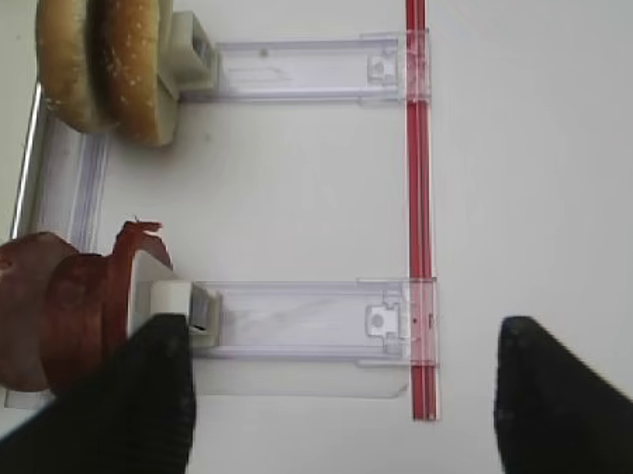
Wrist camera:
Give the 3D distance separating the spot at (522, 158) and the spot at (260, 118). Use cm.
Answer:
~13.2 cm
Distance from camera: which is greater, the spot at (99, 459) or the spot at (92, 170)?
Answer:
The spot at (92, 170)
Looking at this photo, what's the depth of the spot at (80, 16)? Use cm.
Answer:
~26.8 cm
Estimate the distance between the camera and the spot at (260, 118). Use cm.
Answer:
~34.7 cm
